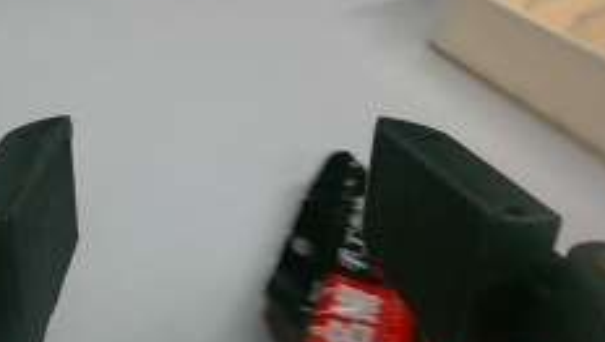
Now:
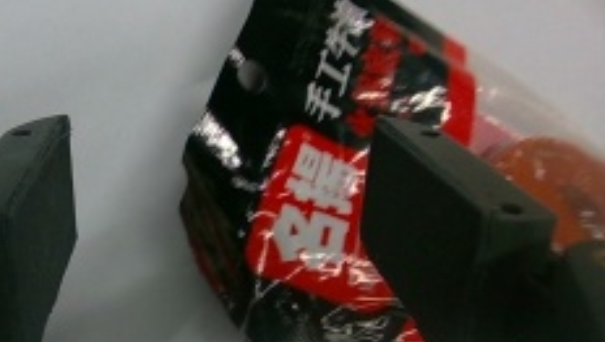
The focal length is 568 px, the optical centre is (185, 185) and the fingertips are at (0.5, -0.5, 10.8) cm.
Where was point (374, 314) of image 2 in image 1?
out of view
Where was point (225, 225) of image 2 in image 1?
[292, 331]
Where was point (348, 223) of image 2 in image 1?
[375, 327]
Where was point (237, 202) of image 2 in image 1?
[299, 319]
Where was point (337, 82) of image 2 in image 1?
[360, 246]
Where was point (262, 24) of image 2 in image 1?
[307, 216]
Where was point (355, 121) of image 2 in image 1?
[376, 269]
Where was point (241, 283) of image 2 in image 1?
out of view
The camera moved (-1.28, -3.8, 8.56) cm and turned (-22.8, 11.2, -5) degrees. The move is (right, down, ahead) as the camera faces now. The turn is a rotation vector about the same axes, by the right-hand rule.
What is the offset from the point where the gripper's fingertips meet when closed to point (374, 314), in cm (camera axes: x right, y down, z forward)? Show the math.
In image 1: out of view, so can't triangulate
Estimated depth ≈ 12.4 cm
Right of the camera = (x − centre x) × depth / focal length = (374 − 185) × 12.4 / 568 = 4.1 cm
Down from the camera = (y − centre y) × depth / focal length = (314 − 185) × 12.4 / 568 = 2.8 cm
Offset = (right, down, depth) − fingertips = (4.1, 2.8, 12.4) − (0.5, -0.5, 10.8) = (3.6, 3.3, 1.6) cm
Between the fingers? no
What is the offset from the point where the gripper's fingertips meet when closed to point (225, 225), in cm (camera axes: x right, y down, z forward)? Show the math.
In image 1: (292, 331)
Lens distortion: small
Without the rotation = (292, 331) rotated by (22.8, -11.2, 5) degrees = (175, 104)
Shift in y = 104 − 225 = -121 px
Pixels from centre = 104 − 185 = -81 px
Depth = (focal length × move down − pixels from centre × move ahead) / shift = (568 × (-3.8) − (-81) × 8.56) / (-121) = (-2158.4 − (-693.36)) / (-121) = -1465.04 / (-121) = 12.1 cm
Right of the camera = (x − centre x) × depth / focal length = (225 − 185) × 12.1 / 568 = 0.9 cm
Down from the camera = (y − centre y) × depth / focal length = (225 − 185) × 12.1 / 568 = 0.9 cm
Offset = (right, down, depth) − fingertips = (0.9, 0.9, 12.1) − (0.5, -0.5, 10.8) = (0.4, 1.4, 1.3) cm
Between the fingers? maybe
